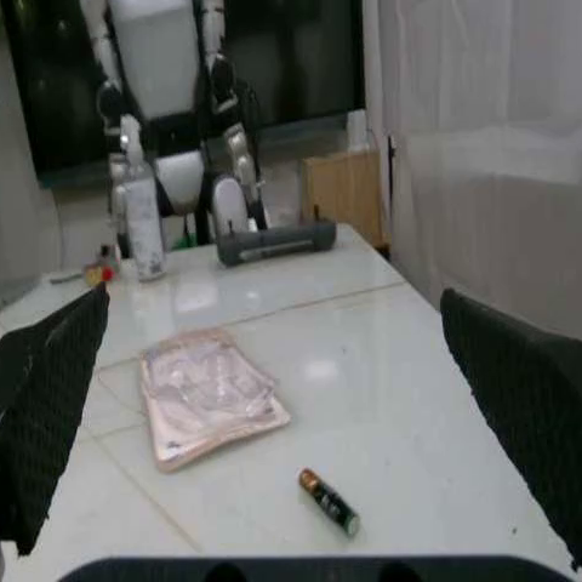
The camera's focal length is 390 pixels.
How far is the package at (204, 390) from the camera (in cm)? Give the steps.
True span ~ 9.9 cm
Edge pixels: (148, 413), (257, 369)
Span in pixels = sqrt((257 - 148)**2 + (413 - 369)**2) = 118 px
Depth = focal length * true span / span in pixels = 390 * 9.9 / 118 = 32.7 cm
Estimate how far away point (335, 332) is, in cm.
39.2
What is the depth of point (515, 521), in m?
0.187
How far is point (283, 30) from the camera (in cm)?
201.5
